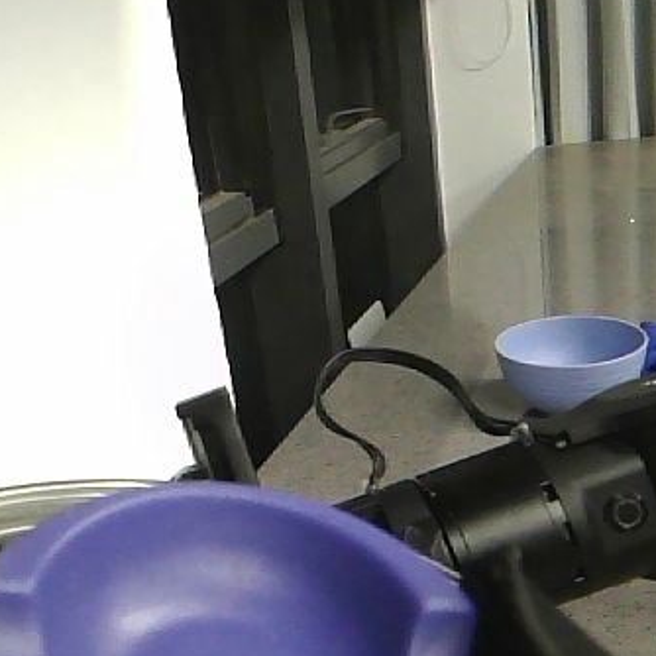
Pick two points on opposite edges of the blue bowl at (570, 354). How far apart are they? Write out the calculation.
Actual size ≈ 13.9 cm
Edges: (504, 374), (646, 346)
Size in pixels = √((646 - 504)² + (374 - 346)²) = 145 px
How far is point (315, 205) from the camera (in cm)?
183.1
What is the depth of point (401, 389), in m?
1.138
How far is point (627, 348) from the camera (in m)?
0.989
